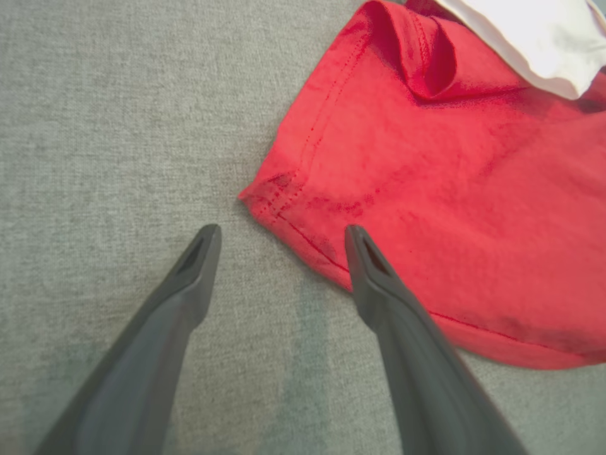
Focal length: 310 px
is the surface at (218, 417) more distant from the lens than the surface at (418, 179)
True or false?
=> false
I want to know how far the surface at (261, 170) is from the camera. Tell me briefly.
=> Roughly 4.1 inches from the viewpoint.
Looking from the camera, how much further away is the surface at (318, 331) than the surface at (64, 308)? Tell me briefly.
=> It's 1.3 inches farther away.
how far apart the surface at (189, 264) and the surface at (64, 308)
Tell me briefly.
=> 1.6 inches
Along the viewing direction, how far away is the surface at (189, 264)? Tell me briefly.
=> 3.3 inches from the camera.
